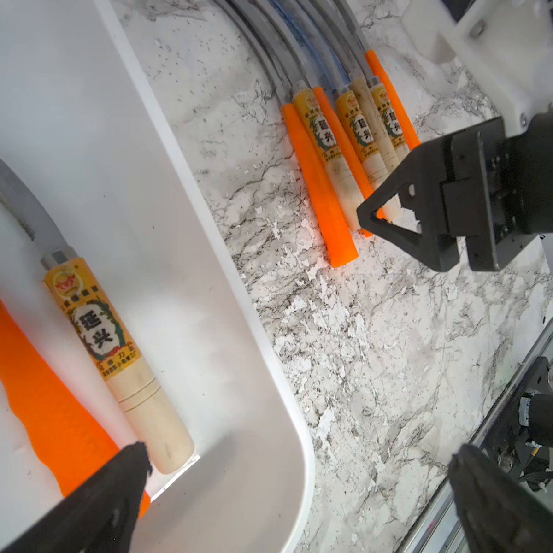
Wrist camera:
the orange-handled sickle located at (39,382) L-R distance from jaws:
132 mm left
the wooden-handled sickle located at (114,348) L-R distance from jaws:
100 mm left
approach-axis distance from the fingertips to the wooden-handled sickle located at (114,348):
77 mm
forward reach from the gripper tips to the orange-handled sickle located at (39,382):
59 mm
